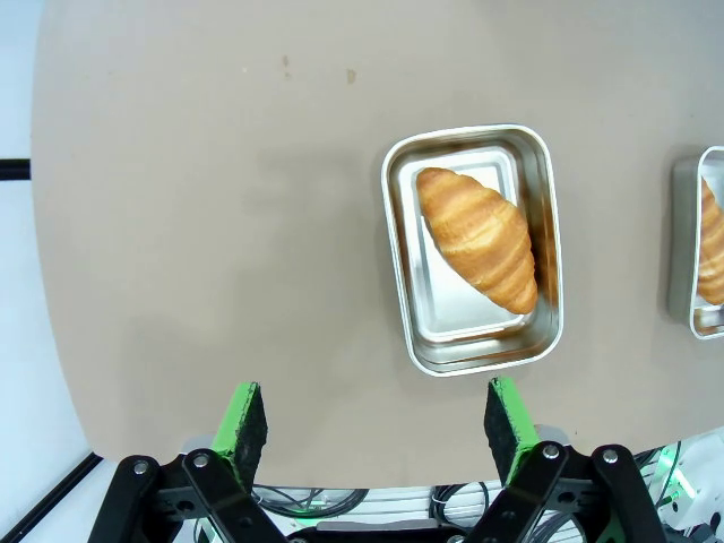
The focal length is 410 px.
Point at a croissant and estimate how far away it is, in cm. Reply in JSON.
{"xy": [479, 231], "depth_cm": 29.2}
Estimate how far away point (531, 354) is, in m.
0.314
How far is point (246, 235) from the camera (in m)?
0.354
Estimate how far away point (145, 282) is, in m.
0.369
